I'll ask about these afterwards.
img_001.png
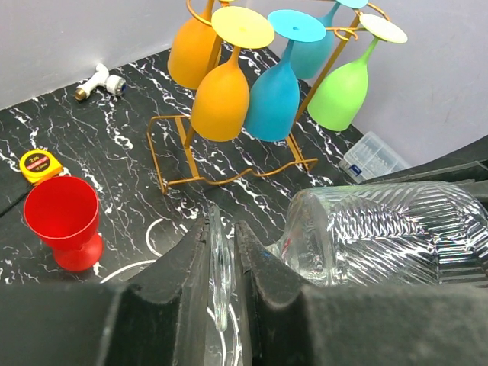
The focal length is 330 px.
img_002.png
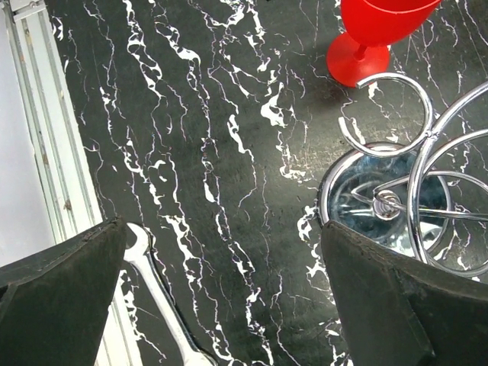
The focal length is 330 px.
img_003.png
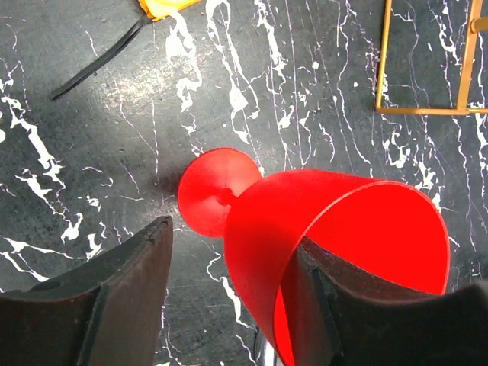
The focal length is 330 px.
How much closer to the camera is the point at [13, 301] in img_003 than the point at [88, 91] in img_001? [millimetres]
622 mm
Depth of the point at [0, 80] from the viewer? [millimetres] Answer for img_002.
~473 mm
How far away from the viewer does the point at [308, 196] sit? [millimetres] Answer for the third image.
~122 mm
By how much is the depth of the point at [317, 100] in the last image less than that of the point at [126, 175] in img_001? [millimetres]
318 mm
